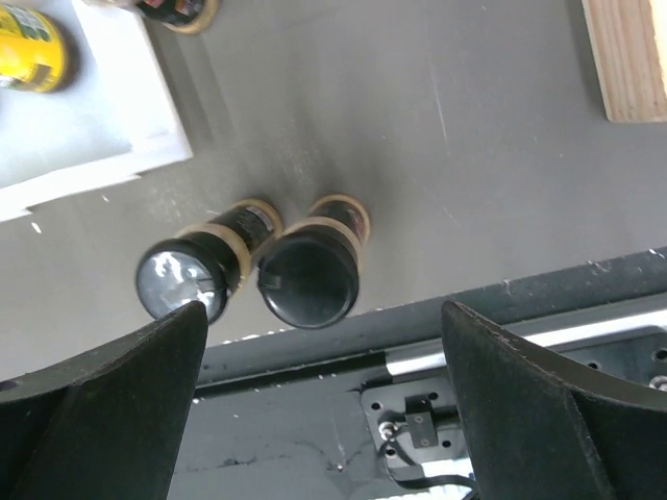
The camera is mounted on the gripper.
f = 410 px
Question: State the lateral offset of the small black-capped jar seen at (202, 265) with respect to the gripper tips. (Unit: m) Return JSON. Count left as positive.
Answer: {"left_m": 0.048}

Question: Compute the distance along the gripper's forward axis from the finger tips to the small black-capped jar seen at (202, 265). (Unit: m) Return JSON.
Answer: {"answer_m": 0.020}

